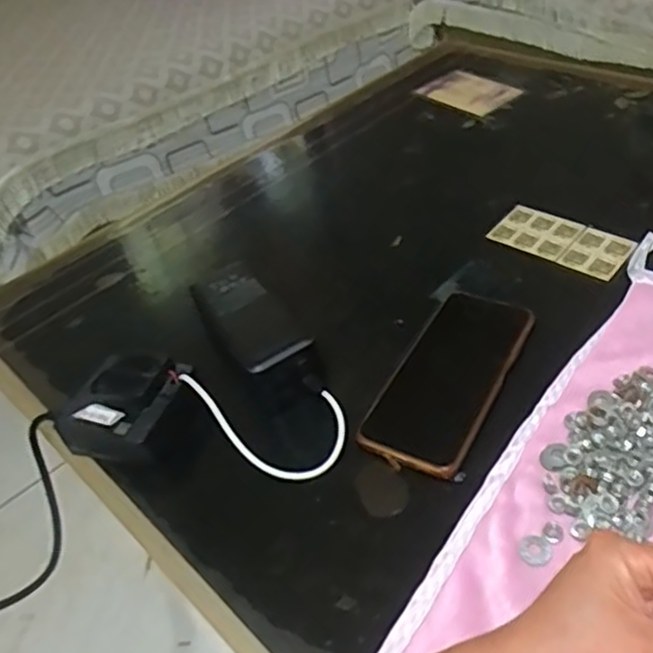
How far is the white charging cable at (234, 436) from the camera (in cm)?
47.0
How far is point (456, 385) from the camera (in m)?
0.484
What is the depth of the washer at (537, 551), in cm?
39.0
